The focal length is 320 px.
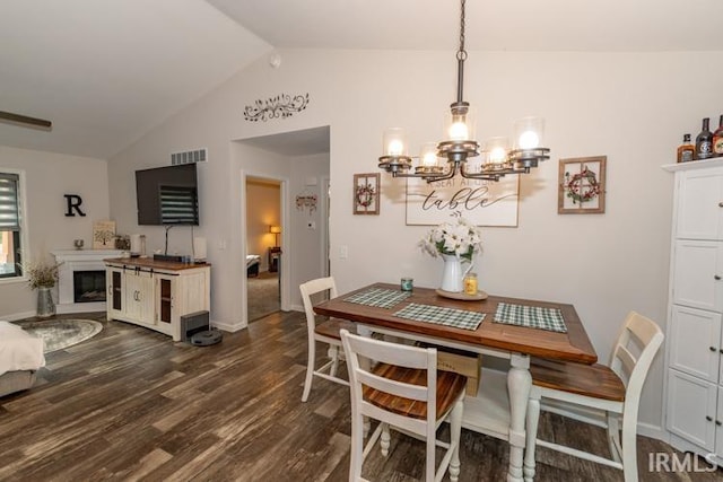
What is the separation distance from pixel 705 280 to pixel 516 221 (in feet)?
3.53

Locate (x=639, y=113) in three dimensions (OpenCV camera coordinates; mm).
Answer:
(1832, -840, 2100)

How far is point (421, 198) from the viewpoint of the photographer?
9.16 ft

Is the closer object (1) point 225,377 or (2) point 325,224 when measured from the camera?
(1) point 225,377

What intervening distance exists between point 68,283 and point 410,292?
521 centimetres

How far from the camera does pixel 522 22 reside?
6.79 feet

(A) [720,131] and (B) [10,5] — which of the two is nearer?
(A) [720,131]

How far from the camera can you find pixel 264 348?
3535mm

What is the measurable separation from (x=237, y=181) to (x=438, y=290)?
2.85 meters

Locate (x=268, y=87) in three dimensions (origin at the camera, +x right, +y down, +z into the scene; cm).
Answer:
(-104, -171, 356)

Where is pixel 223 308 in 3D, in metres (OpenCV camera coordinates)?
(-1.77, 0.87, 4.08)

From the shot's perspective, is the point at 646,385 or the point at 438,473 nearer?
the point at 438,473

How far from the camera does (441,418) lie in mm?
1509

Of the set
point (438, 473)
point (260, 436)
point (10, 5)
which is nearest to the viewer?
point (438, 473)

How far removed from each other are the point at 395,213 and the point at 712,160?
2001 millimetres

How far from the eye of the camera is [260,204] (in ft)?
27.1

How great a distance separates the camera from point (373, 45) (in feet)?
9.29

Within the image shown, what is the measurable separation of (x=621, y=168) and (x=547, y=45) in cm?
100

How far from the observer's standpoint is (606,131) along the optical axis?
219cm

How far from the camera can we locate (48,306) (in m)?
4.53

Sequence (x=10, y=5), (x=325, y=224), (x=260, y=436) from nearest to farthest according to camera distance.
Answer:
(x=260, y=436), (x=10, y=5), (x=325, y=224)

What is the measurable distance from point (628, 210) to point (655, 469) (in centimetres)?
157

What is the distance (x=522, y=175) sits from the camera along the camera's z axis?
2.43m
